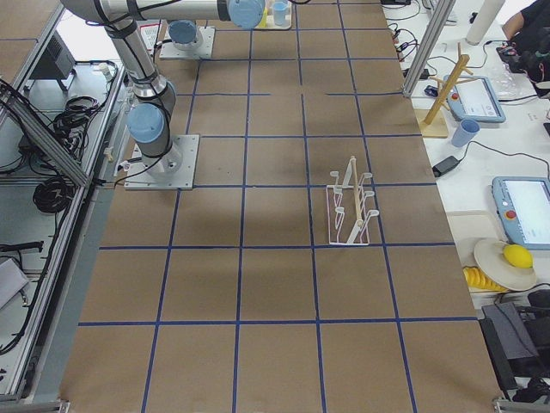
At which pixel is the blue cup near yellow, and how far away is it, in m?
(279, 16), 1.631 m
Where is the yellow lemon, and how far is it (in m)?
(517, 255), 1.042 m
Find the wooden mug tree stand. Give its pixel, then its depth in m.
(432, 121), 1.408 m
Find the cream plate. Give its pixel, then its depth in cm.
(490, 256), 108.8 cm
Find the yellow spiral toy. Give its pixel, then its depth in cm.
(474, 278), 104.2 cm
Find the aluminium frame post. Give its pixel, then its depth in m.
(441, 17), 1.100 m
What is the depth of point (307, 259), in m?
1.040
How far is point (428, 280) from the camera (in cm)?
100.3
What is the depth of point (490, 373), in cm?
87.2
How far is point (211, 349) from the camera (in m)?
0.911
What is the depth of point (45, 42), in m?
1.611
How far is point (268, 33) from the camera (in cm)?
164.3
